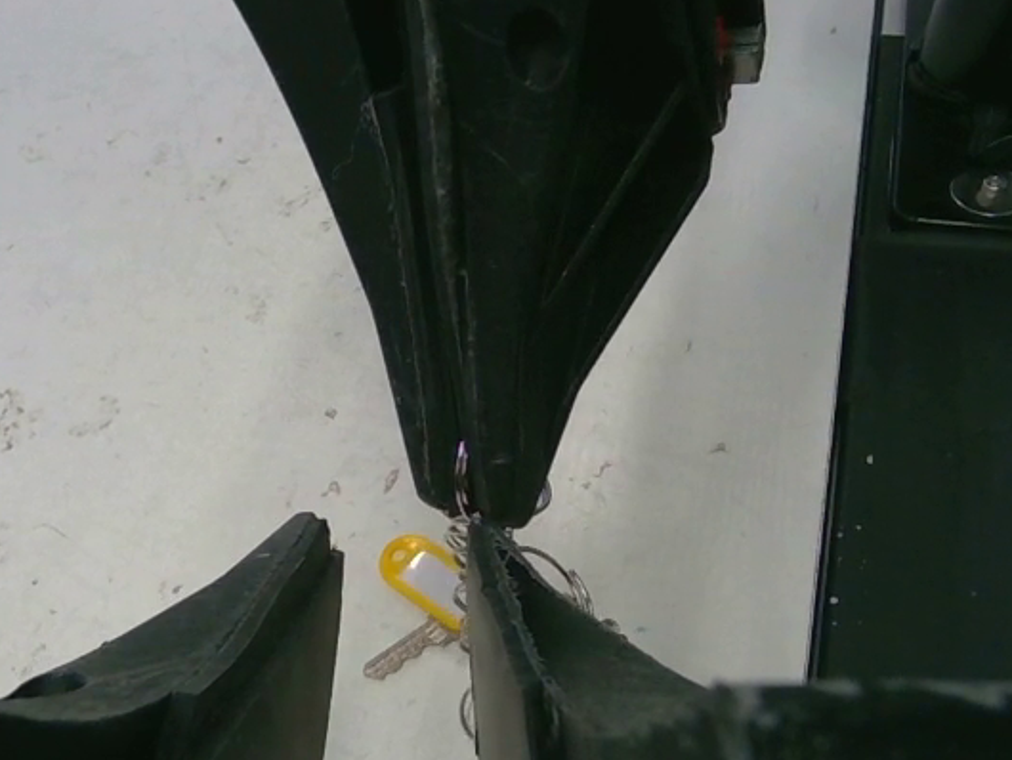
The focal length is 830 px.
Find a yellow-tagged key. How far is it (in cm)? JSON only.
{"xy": [415, 562], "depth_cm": 30.1}
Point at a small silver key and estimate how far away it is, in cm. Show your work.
Pixel: (432, 636)
Opposite edges: (363, 671), (444, 628)
Size in pixels = √((444 - 363)² + (671 - 628)²) = 92 px
Real size ≈ 3.2 cm
Distance from the camera = focal length · real size / size in pixels = 830 · 3.2 / 92 = 28.9 cm
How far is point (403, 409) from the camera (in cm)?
14.2
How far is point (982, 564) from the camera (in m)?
0.266
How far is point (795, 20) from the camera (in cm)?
43.9
